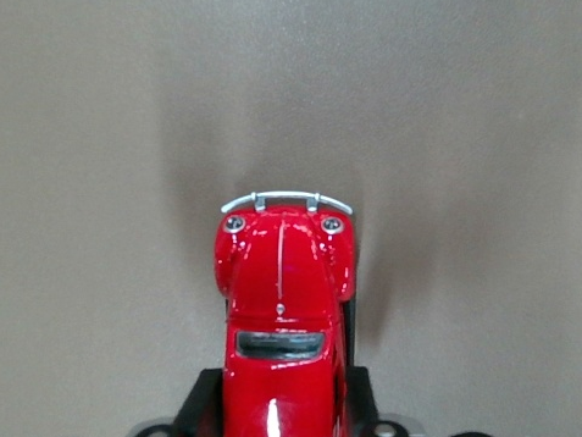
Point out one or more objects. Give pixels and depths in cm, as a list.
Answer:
- toy (282, 320): 14.0 cm

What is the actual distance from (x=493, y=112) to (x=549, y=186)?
0.102ft

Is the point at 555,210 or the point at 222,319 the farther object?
the point at 222,319

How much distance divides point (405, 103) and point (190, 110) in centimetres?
7.2

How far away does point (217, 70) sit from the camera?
0.516 ft

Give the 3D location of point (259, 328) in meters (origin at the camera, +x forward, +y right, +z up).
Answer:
(0.141, -0.009, -0.033)

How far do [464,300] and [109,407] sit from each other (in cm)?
14.1

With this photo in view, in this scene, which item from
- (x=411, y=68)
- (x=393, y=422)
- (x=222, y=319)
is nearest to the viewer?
(x=393, y=422)

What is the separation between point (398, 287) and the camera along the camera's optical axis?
16.5cm

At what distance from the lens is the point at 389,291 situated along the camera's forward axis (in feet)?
0.545

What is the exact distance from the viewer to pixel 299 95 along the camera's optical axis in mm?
156

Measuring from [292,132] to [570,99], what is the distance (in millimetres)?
91

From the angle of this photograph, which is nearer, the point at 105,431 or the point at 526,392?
the point at 526,392

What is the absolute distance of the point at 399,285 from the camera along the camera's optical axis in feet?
0.542

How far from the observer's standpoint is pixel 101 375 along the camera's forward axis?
18.5 cm

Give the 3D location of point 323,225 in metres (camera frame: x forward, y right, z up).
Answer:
(0.146, 0.010, -0.002)

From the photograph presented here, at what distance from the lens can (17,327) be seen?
0.184 metres

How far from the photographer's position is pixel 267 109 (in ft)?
0.519
